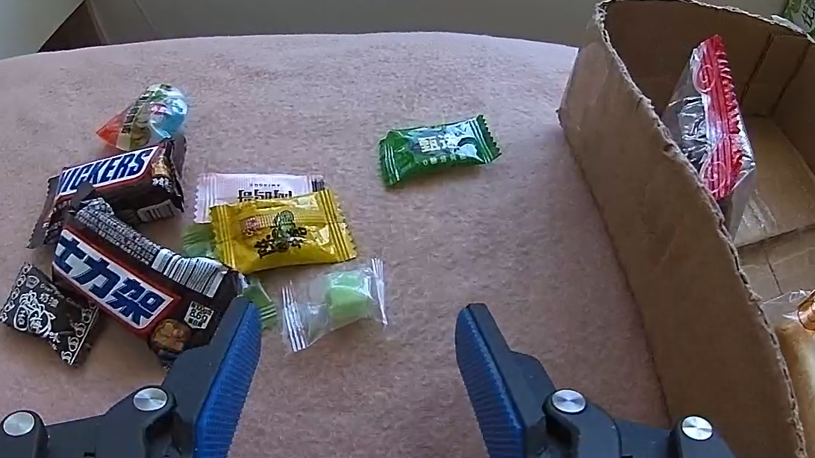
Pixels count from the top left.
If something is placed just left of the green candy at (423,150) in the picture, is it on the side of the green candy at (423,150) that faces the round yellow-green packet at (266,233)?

yes

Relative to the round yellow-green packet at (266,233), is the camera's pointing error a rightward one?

yes

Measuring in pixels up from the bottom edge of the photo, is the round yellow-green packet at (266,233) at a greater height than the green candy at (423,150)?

no

